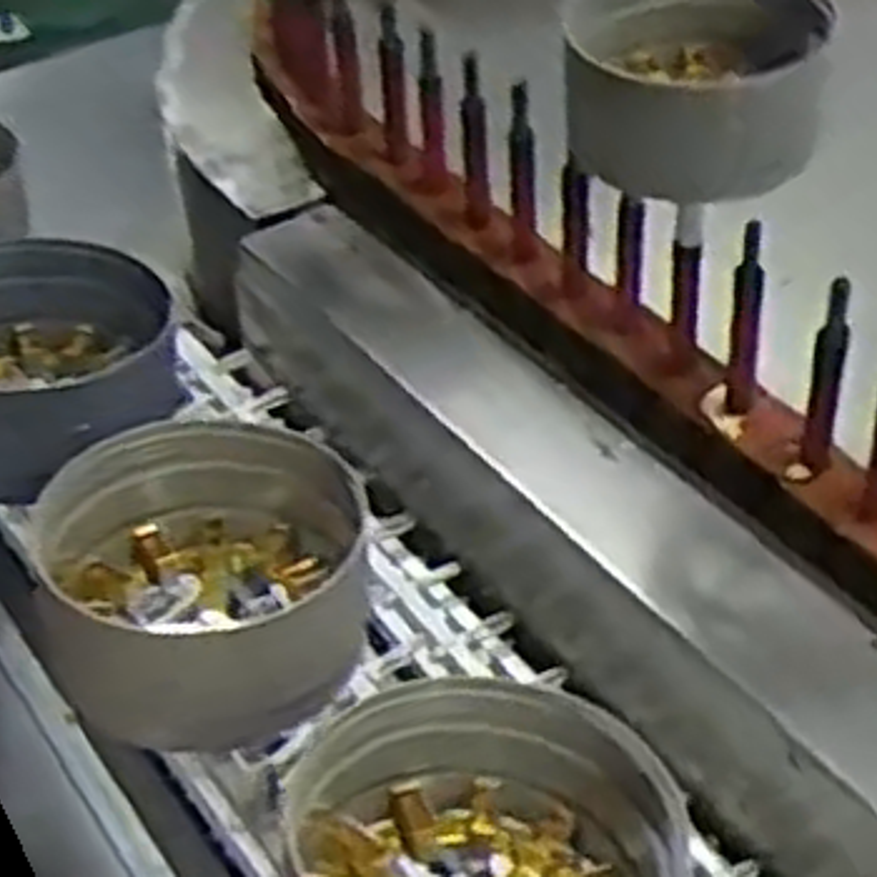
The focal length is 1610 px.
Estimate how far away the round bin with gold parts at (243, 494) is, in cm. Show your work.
Endpoints: (34, 586), (369, 584)
Actual span ≈ 14.1 cm
Apparent span = √((369 − 34)² + (586 − 584)²) = 335 px
Depth = focal length × actual span ÷ apparent span = 1610 × 14.1 ÷ 335 = 67.8 cm
